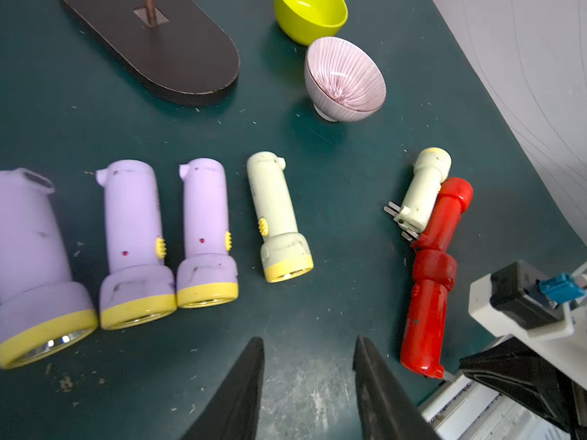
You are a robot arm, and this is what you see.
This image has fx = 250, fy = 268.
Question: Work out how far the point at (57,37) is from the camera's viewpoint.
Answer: 10.1in

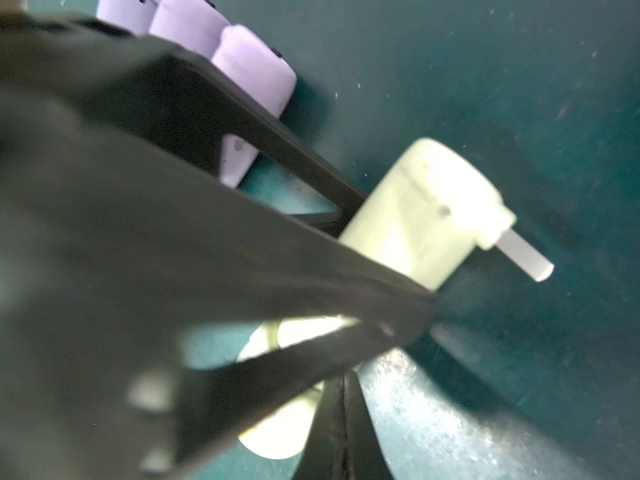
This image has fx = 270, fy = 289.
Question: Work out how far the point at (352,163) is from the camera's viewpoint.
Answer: 5.0in

